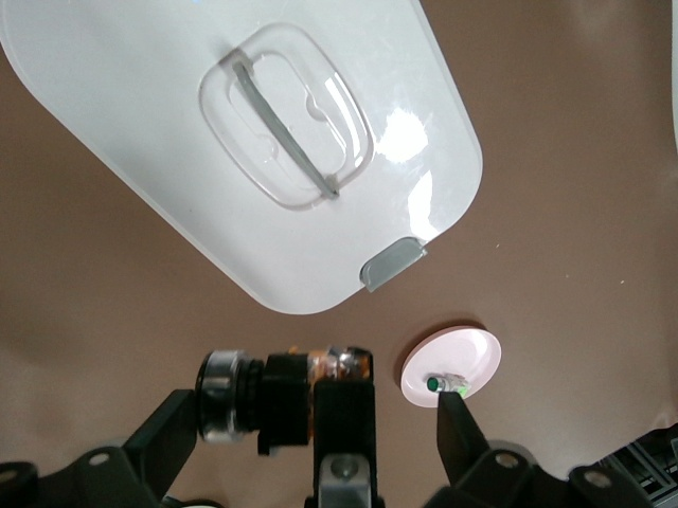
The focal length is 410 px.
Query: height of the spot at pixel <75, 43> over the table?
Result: 0.147 metres
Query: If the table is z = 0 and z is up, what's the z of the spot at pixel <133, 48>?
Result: 0.147 metres
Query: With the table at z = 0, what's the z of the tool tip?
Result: 0.342 metres
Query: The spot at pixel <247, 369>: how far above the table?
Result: 0.336 metres
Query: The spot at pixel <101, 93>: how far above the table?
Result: 0.146 metres
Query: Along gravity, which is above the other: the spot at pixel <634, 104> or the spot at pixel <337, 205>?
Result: the spot at pixel <337, 205>
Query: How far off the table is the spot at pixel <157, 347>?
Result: 0.000 metres
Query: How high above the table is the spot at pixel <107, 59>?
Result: 0.146 metres
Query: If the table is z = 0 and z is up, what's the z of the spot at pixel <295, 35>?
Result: 0.147 metres
